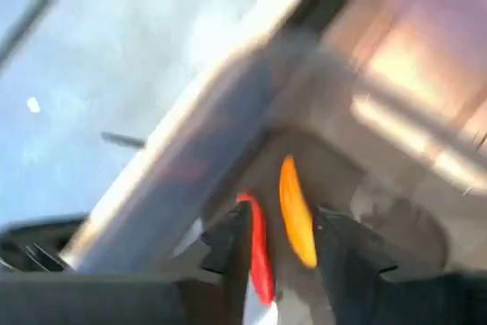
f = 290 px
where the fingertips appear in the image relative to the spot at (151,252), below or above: above
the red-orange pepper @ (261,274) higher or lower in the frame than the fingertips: lower
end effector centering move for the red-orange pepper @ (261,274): 1 cm to the left, then 6 cm down
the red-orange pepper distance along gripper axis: 3 cm
